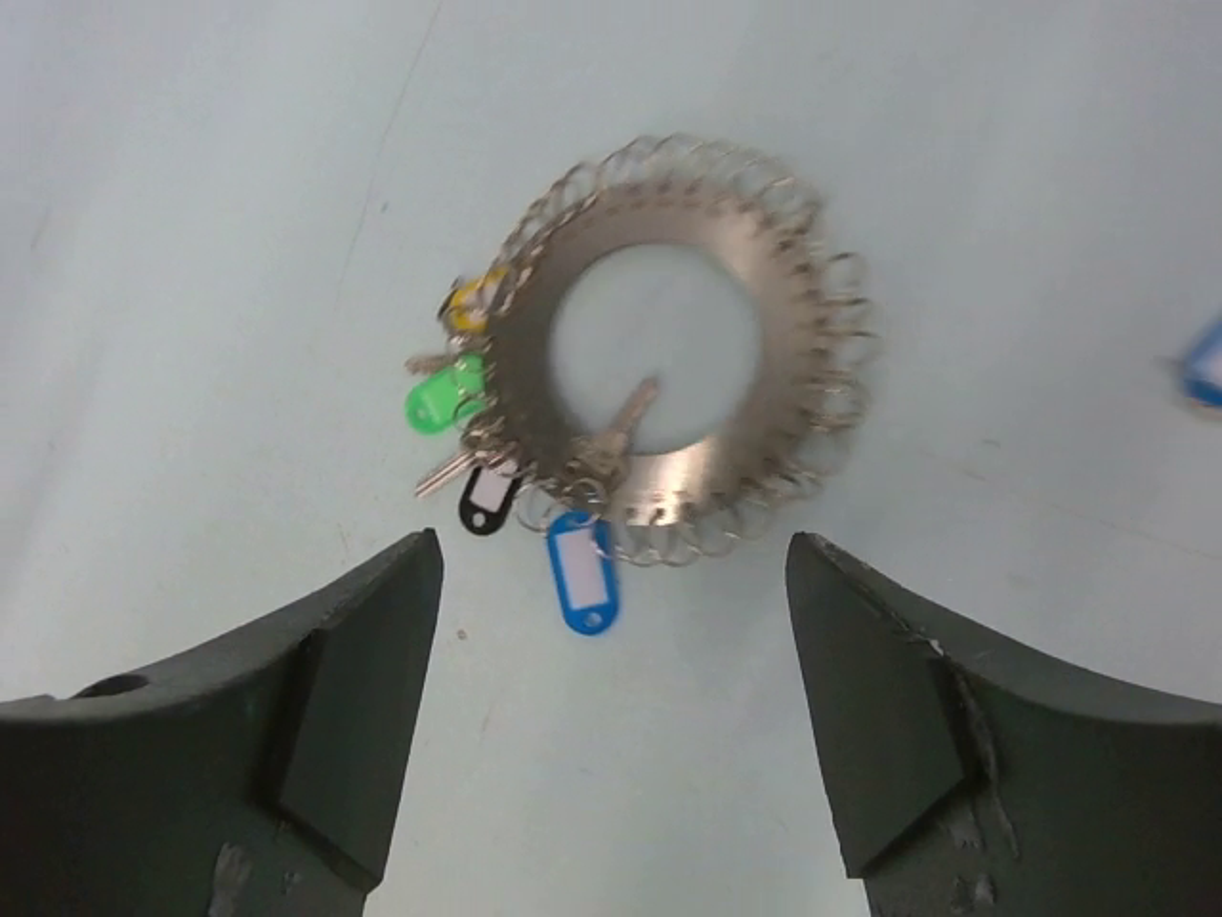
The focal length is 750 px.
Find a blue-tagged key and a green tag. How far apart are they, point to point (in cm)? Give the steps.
Blue-tagged key: at (587, 587), depth ≈ 30.0 cm
Green tag: at (440, 402), depth ≈ 32.9 cm
Difference across the image ≈ 10.1 cm
Depth difference = 32.9 - 30.0 = 2.9 cm
Total distance = √(difference across the image² + depth difference²) = √(10.1² + 2.9²) = 10.5 cm
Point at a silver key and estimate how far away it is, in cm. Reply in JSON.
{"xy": [600, 453], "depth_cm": 30.5}
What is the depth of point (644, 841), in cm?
28.4
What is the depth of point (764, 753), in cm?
27.6
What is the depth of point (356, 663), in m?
0.10
